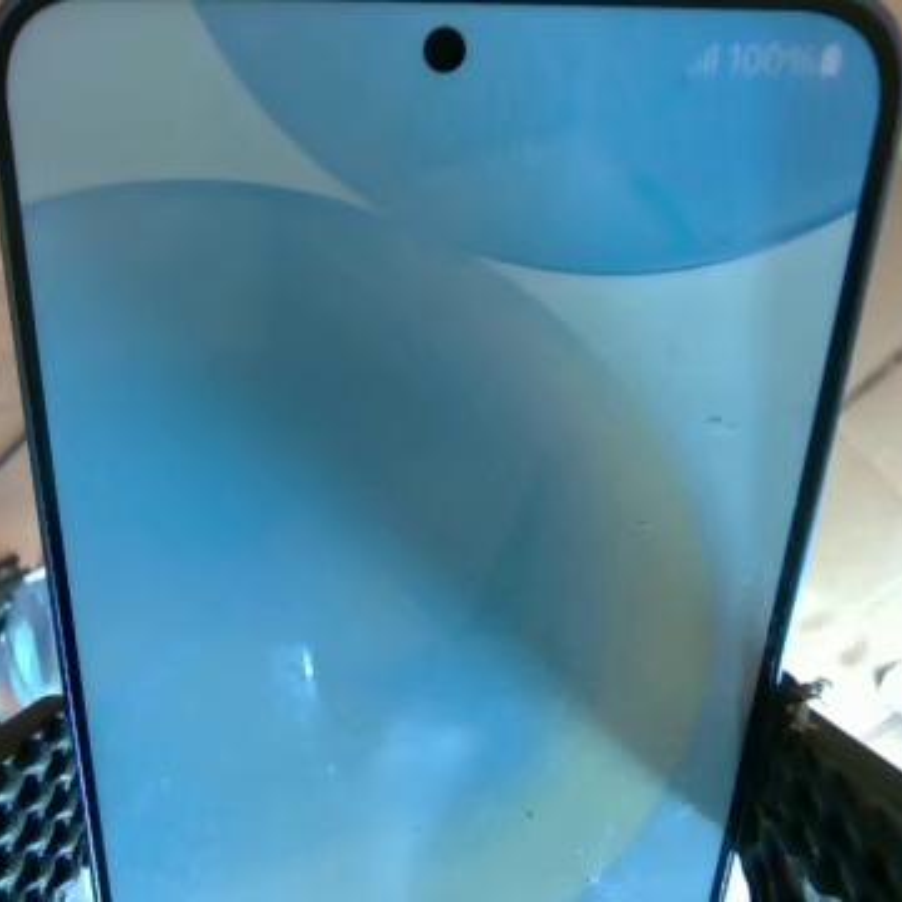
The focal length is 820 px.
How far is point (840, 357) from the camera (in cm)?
7.4
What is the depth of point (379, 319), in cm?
7.4
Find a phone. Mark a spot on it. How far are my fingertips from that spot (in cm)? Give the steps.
Where the fingertips would meet: at (374, 741), depth ≈ 9.5 cm
Phone: at (439, 246), depth ≈ 7.2 cm
Forward = object depth − fingertip depth = 7.2 − 9.5 = -2.3 cm
Right of the fingertips ≈ 0.6 cm
Down from the fingertips ≈ -5.2 cm
Distance = √(forward² + right² + down²) = √((-2.3)² + 0.6² + (-5.2)²) = 5.7 cm
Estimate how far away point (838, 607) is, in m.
0.901
